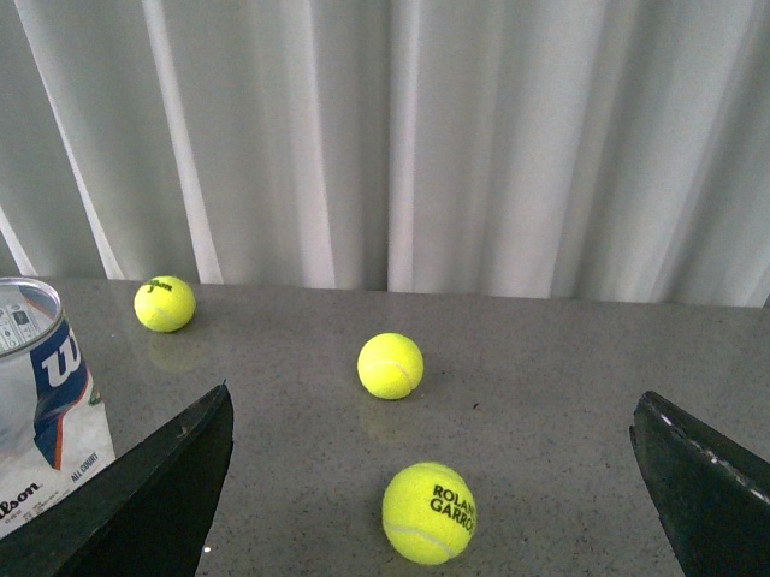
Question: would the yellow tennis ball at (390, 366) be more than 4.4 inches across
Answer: Nope.

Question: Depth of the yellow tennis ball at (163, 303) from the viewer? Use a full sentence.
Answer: The yellow tennis ball at (163, 303) has a depth from the camera of 22.6 inches.

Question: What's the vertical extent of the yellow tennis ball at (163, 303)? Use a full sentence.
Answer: The yellow tennis ball at (163, 303) rises 2.5 inches from the work surface.

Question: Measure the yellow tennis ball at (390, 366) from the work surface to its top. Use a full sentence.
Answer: The yellow tennis ball at (390, 366) rises 2.4 inches from the work surface.

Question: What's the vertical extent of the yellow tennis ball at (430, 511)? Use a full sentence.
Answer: In this pose, the height of the yellow tennis ball at (430, 511) is 2.6 inches.

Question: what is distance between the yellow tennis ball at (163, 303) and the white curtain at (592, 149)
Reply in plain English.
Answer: Straight-line distance, the yellow tennis ball at (163, 303) to the white curtain at (592, 149): 22.1 inches.

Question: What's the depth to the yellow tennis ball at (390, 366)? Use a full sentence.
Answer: The yellow tennis ball at (390, 366) lies at roughly 18.5 inches from the camera.

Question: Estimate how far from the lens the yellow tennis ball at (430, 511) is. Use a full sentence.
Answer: The range from the camera to the yellow tennis ball at (430, 511) is 12.5 inches.

